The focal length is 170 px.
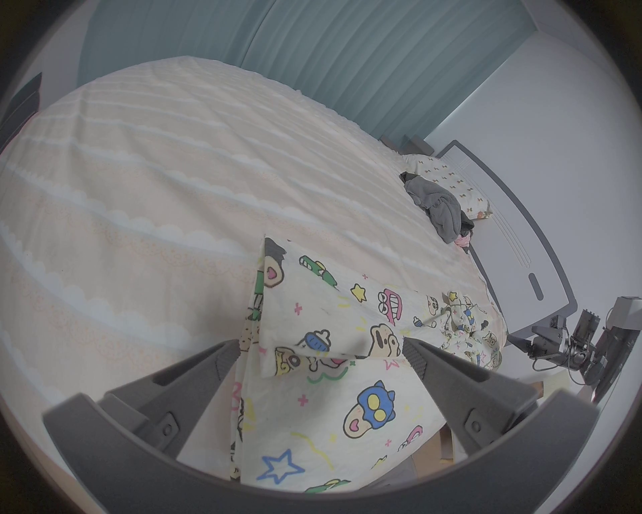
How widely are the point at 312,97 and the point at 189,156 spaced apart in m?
1.39

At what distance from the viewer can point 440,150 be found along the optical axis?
1.19 m

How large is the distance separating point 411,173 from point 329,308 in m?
0.81

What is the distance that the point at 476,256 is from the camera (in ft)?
2.82

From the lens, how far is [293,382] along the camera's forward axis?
107 millimetres

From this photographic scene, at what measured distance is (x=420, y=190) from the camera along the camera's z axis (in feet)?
2.03

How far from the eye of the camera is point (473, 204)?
810 mm

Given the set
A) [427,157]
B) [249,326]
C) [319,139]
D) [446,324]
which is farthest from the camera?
[427,157]

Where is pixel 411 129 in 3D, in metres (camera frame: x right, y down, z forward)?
(0.889, -1.240, 1.329)

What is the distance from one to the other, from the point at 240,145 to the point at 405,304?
33.5cm

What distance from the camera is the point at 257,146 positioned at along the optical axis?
0.25 meters

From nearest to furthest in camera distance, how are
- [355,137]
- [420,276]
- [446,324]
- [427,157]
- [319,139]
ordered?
[446,324]
[420,276]
[319,139]
[355,137]
[427,157]

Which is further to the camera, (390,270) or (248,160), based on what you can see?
(390,270)

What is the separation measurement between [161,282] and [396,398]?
0.22 metres

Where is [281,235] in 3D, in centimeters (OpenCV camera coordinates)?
(-4.0, -2.3, 18.2)

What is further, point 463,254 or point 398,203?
point 463,254

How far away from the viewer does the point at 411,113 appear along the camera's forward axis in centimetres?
118.3

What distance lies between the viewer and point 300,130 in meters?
0.38

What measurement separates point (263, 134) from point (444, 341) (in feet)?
1.48

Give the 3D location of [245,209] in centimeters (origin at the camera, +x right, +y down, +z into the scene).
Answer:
(-7.9, -5.1, 17.4)

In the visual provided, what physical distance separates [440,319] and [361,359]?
0.539 feet

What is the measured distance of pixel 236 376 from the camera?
0.10 meters

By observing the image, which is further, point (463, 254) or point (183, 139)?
point (463, 254)
